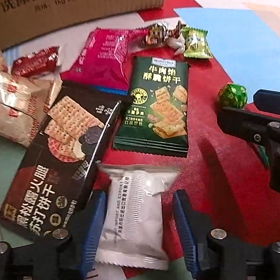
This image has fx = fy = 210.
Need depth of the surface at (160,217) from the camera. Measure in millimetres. About 109 mm
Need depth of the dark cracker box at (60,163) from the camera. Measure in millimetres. About 125 mm
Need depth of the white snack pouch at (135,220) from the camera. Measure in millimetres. About 104 mm
